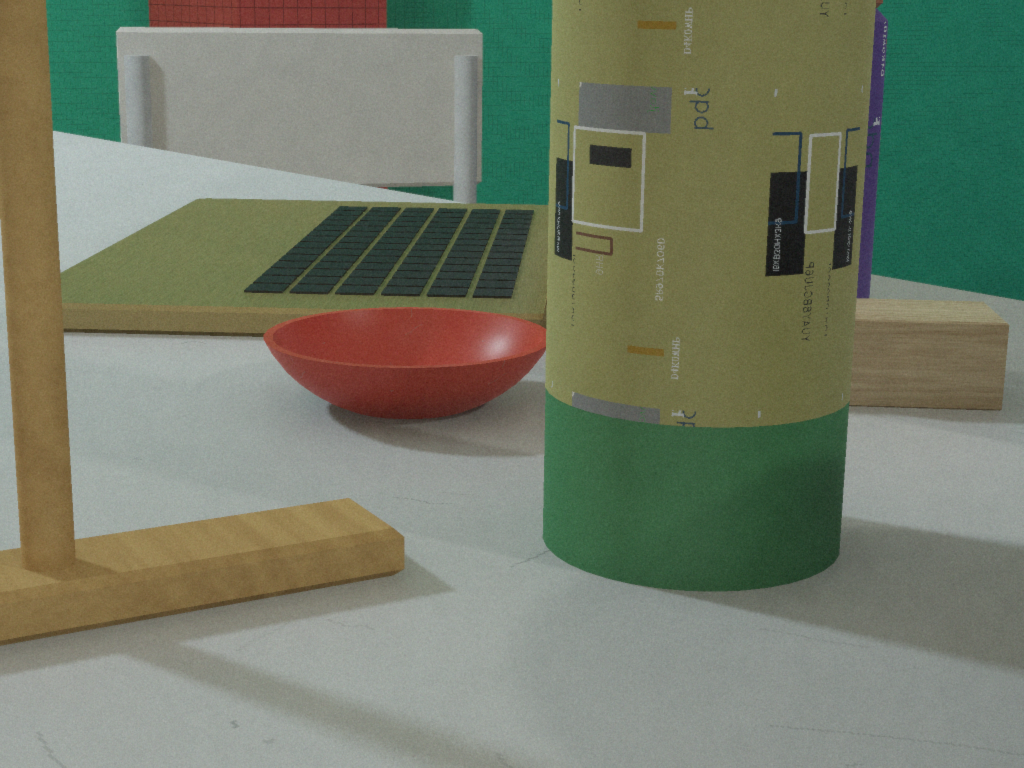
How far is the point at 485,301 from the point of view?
2.170 ft

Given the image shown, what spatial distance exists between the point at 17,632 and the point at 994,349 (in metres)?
0.339

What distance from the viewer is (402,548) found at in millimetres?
386

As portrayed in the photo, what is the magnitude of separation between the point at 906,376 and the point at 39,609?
31.3 cm

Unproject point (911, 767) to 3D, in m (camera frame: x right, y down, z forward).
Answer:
(0.073, 0.070, 0.297)

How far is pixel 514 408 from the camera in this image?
21.37 inches

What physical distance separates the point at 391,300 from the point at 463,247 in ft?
0.442

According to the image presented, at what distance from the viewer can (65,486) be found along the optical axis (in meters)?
0.353

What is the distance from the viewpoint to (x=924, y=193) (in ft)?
13.503

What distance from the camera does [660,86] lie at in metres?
0.356

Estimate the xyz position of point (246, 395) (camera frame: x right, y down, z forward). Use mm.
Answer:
(-91, 4, 555)

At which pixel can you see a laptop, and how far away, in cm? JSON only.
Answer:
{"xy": [309, 265], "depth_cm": 73.7}

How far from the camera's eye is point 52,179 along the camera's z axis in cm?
33.8

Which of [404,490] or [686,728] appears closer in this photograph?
[686,728]

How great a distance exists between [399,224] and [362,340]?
29.0 cm

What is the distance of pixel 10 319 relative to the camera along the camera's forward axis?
342 millimetres

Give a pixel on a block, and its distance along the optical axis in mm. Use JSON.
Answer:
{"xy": [928, 355], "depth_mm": 545}

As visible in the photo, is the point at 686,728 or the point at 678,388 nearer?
the point at 686,728

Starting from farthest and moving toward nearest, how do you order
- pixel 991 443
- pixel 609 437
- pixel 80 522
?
1. pixel 991 443
2. pixel 80 522
3. pixel 609 437
